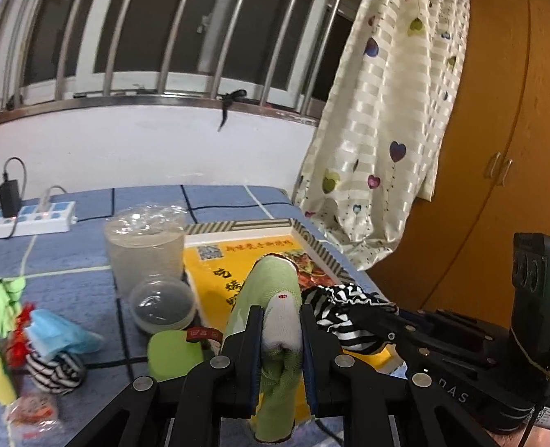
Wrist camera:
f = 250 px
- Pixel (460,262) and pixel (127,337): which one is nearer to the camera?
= pixel (127,337)
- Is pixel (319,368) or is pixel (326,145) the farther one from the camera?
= pixel (326,145)
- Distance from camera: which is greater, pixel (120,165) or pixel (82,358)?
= pixel (120,165)
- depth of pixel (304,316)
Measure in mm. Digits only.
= 102
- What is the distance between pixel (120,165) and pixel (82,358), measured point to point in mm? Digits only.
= 510
